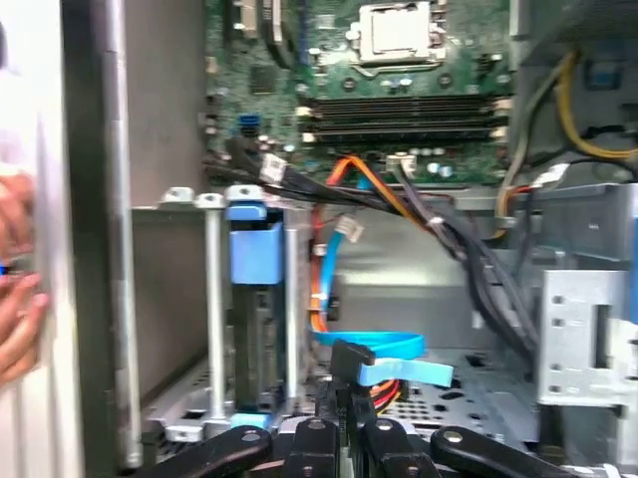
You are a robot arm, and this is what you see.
**Find the difference in distance from the camera, point (x=564, y=221) versus point (x=601, y=239). Report lengths in millimetres.**
34

**Distance from point (x=482, y=90) to point (x=106, y=163), in millimetres?**
270

**Which is closer to where the photo was taken from, point (x=475, y=242) or point (x=118, y=264)?**
point (x=118, y=264)

**How far is point (x=482, y=90) from me, looking through this camera, in millimetres?**
304

**Work out how far point (x=106, y=163) is from the camera's viewpoint. Report lengths in millimetres.**
182

**Find the distance between point (x=122, y=239) and the camera. Report lengths in millimetres.**
189

**Based on this photo, what's the distance between point (x=601, y=239) and point (x=118, y=264), in millimetres?**
232

